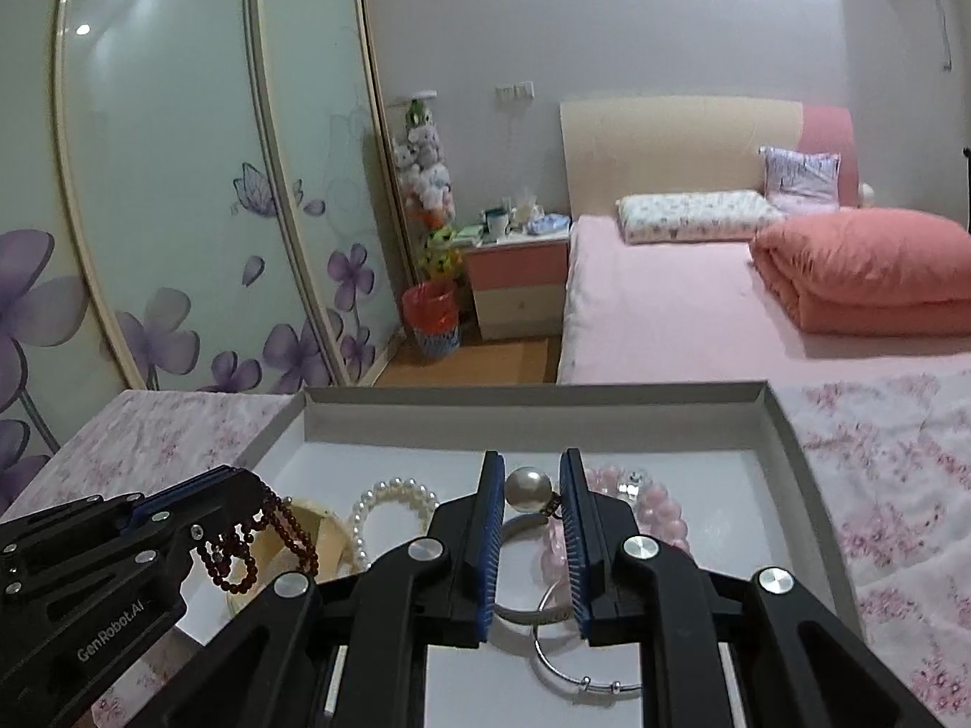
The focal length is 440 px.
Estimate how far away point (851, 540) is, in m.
0.165
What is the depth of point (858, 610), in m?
0.107
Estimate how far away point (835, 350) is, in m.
0.845
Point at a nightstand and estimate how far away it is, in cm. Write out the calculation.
Location: (515, 274)
Edge pixels: (514, 234), (524, 336)
Size in pixels = √((524 − 514)² + (336 − 234)²) = 102 px
Real size ≈ 46.2 cm
Depth = focal length × real size / size in pixels = 440 × 46.2 / 102 = 199.3 cm
